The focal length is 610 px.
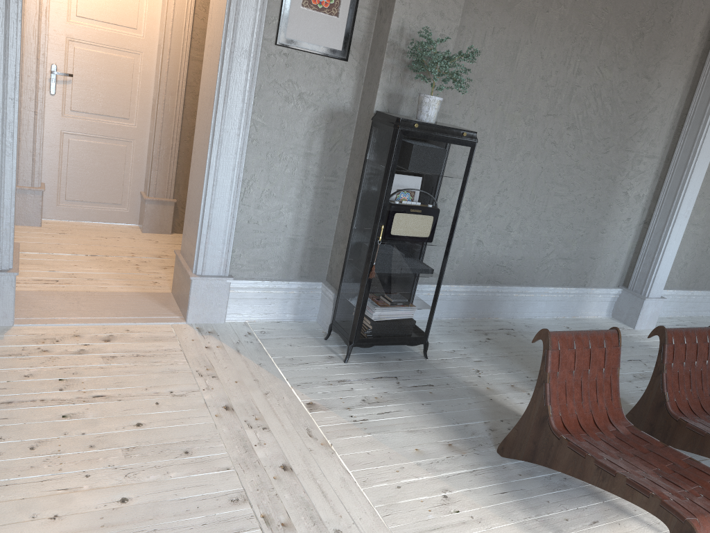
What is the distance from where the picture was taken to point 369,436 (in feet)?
9.81

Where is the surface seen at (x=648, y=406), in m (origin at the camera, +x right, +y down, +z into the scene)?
(1.45, 0.76, 3.32)

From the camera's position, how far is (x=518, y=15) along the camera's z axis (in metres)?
4.14

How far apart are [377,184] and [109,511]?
6.82ft

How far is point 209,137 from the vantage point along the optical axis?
11.4 feet

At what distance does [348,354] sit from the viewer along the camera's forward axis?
369 centimetres

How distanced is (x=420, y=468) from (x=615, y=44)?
3.54m

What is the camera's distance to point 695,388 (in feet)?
11.0

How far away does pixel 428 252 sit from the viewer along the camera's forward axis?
3703mm

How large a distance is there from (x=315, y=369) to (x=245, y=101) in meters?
1.57

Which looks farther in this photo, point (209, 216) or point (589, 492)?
point (209, 216)

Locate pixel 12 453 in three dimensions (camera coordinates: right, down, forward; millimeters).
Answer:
(-1418, 719, 2363)

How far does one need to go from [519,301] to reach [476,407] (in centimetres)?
178

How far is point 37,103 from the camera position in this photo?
4558mm

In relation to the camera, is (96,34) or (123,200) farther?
(123,200)

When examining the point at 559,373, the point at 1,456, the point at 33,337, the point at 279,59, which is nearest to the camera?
the point at 1,456

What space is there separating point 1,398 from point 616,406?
2.83 metres

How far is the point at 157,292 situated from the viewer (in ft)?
13.4

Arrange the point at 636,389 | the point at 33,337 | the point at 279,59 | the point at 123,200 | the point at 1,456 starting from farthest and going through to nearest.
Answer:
the point at 123,200
the point at 636,389
the point at 279,59
the point at 33,337
the point at 1,456

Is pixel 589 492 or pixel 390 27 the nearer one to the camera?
pixel 589 492

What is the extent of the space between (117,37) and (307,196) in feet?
7.52

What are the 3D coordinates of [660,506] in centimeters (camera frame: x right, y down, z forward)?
(105, 90, 231)

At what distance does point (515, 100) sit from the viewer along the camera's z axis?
172 inches
